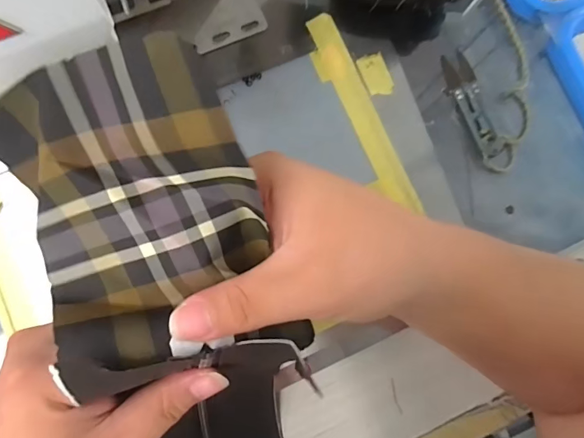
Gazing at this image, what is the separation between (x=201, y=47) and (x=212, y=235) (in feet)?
0.675

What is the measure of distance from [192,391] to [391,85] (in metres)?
0.308

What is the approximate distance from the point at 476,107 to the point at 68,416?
389 mm

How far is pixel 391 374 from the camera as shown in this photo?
353mm

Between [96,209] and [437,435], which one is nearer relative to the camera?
[96,209]

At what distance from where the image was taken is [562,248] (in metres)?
0.382

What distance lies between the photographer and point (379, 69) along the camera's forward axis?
1.222 feet

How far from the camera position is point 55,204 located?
6.56 inches

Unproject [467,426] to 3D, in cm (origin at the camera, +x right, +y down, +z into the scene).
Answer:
(15.1, 17.9, 35.6)

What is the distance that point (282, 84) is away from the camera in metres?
0.361

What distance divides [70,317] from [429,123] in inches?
12.91

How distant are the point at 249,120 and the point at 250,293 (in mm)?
221

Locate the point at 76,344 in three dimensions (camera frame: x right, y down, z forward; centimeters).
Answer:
(-8.8, 5.1, 15.7)

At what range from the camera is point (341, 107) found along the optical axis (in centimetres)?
36.4

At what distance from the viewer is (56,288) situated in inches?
6.93

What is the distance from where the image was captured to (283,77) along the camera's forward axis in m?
0.362

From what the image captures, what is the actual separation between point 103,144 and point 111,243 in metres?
0.044

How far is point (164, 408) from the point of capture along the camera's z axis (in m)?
0.190

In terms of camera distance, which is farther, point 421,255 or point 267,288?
point 421,255

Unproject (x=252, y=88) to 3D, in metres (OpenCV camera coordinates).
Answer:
(-0.036, -0.117, 0.356)
